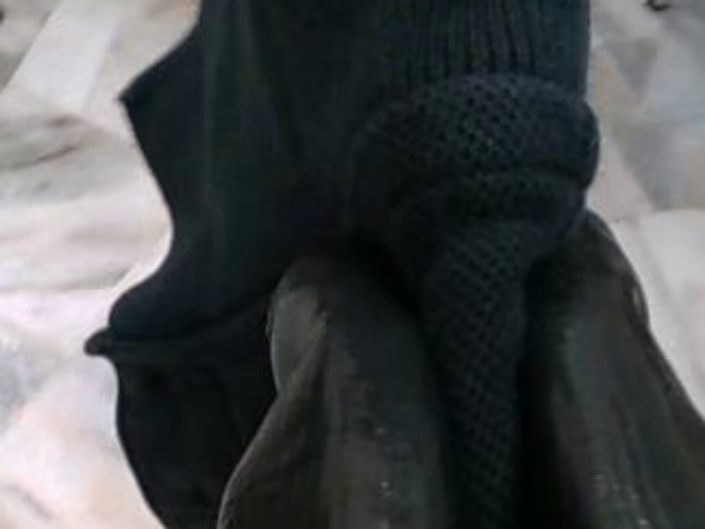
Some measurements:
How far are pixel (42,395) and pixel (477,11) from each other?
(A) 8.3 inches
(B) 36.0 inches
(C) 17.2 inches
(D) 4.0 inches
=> (B)
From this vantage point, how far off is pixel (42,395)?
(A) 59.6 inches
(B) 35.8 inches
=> (B)
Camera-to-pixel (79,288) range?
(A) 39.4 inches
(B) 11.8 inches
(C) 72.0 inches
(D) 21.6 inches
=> (A)
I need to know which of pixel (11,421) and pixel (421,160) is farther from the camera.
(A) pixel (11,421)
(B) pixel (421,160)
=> (A)
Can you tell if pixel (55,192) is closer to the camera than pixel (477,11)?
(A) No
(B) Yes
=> (A)
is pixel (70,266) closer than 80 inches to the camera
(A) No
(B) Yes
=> (B)
